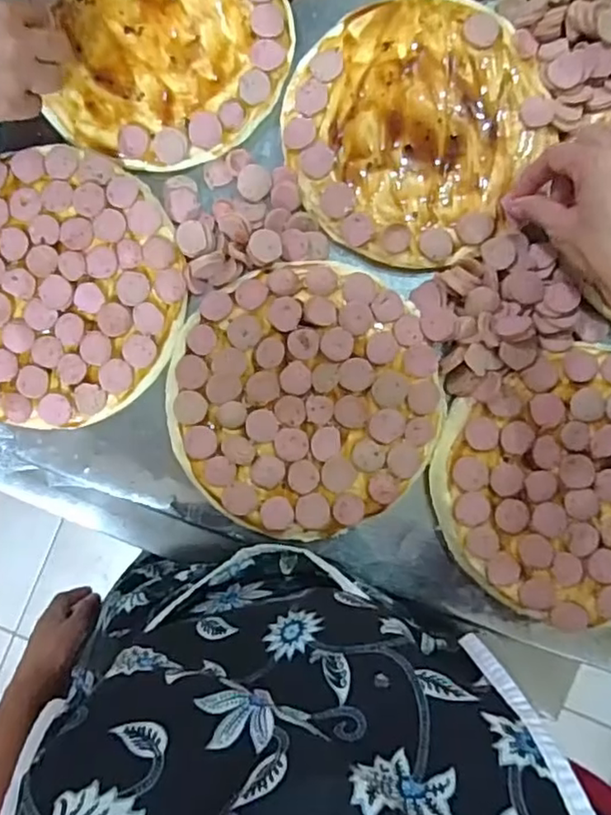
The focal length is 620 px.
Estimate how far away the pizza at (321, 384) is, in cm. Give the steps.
Opposite edges: (305, 260), (304, 543)
Actual span ≈ 20.7 cm
Span in the image = sqrt((305 - 304)^2 + (543 - 260)^2) = 283 px
Distance = focal length * actual span / span in the image = 620 * 20.7 / 283 = 45.3 cm
